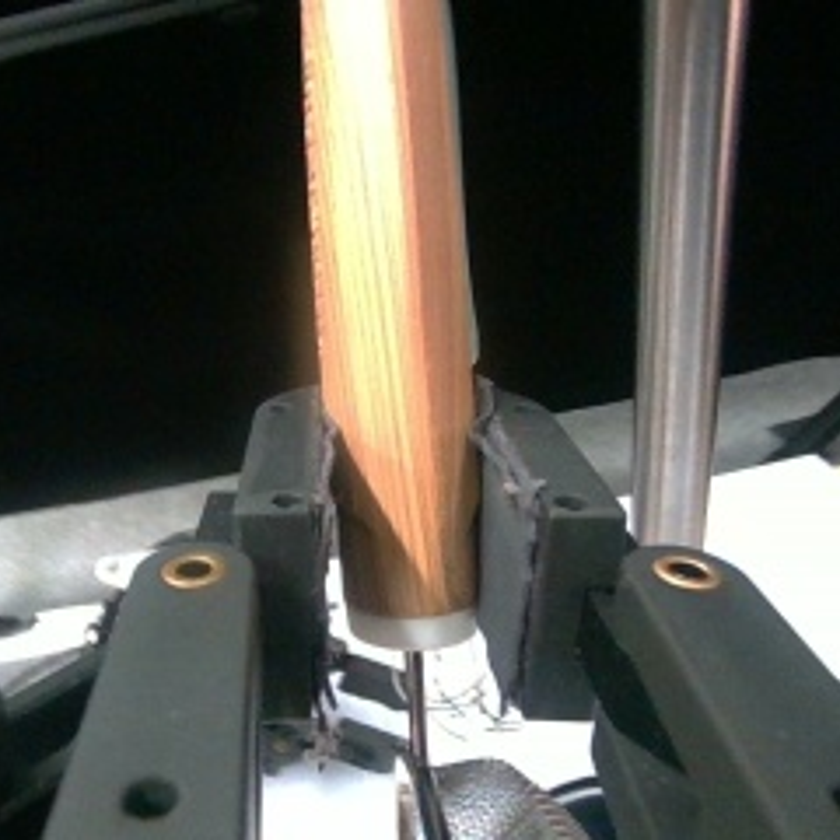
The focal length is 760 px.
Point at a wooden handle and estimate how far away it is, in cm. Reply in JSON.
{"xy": [376, 43], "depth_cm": 9.1}
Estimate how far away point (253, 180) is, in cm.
118.8
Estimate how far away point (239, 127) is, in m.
1.145
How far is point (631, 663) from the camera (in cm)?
6.8
